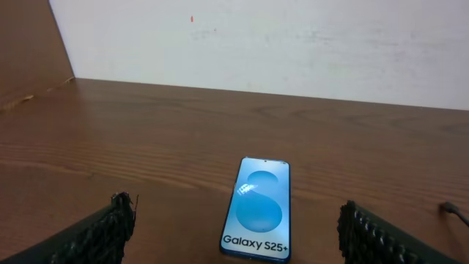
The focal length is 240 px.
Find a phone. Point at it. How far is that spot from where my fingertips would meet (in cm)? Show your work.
Where the fingertips would meet: at (233, 216), depth ≈ 9.5 cm
Phone: at (256, 234), depth ≈ 25.7 cm
Ahead = object depth - fingertip depth = 25.7 - 9.5 = 16.2 cm
Right of the fingertips ≈ 2.3 cm
Down from the fingertips ≈ 7.7 cm
Straight-line distance = sqrt(ahead^2 + right^2 + down^2) = sqrt(16.2^2 + 2.3^2 + 7.7^2) = 18.1 cm
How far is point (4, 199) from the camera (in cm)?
29.6
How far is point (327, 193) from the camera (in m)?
0.32
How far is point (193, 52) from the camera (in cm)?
57.8
